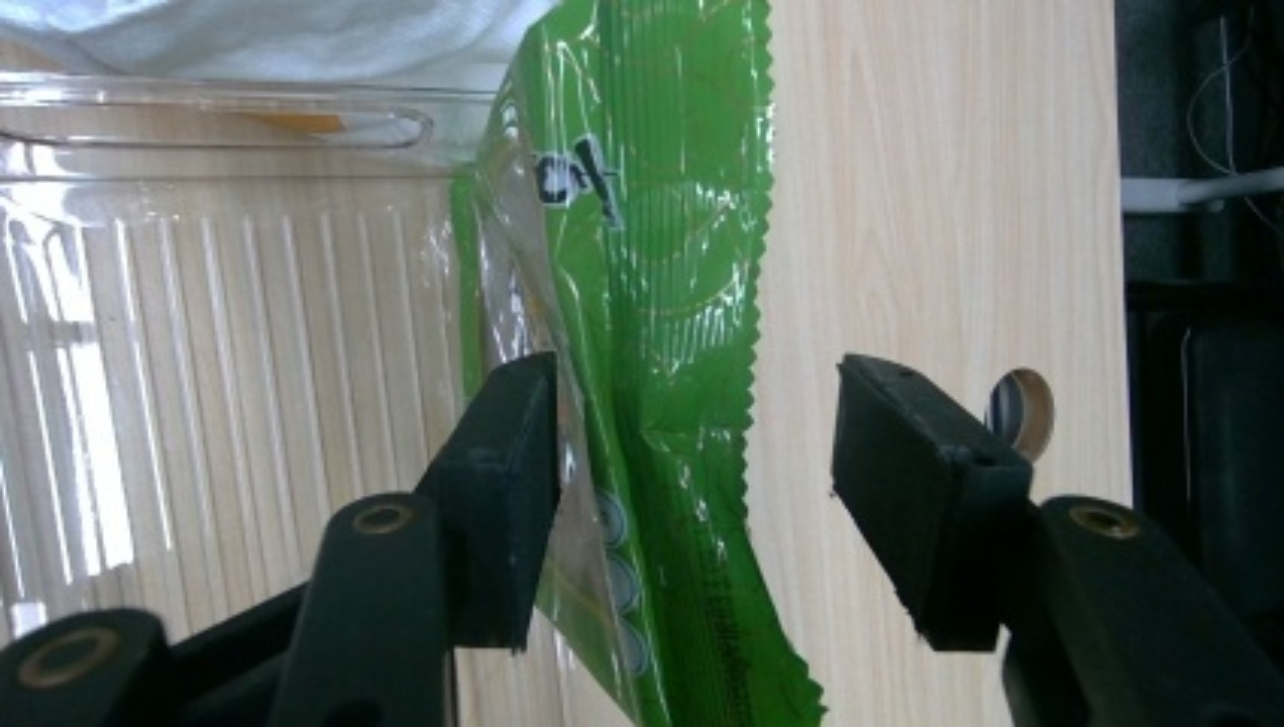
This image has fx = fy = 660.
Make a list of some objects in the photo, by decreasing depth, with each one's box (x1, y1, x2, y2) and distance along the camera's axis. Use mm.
- clear plastic container: [0, 76, 491, 645]; 191 mm
- green plastic snack package: [454, 0, 824, 727]; 87 mm

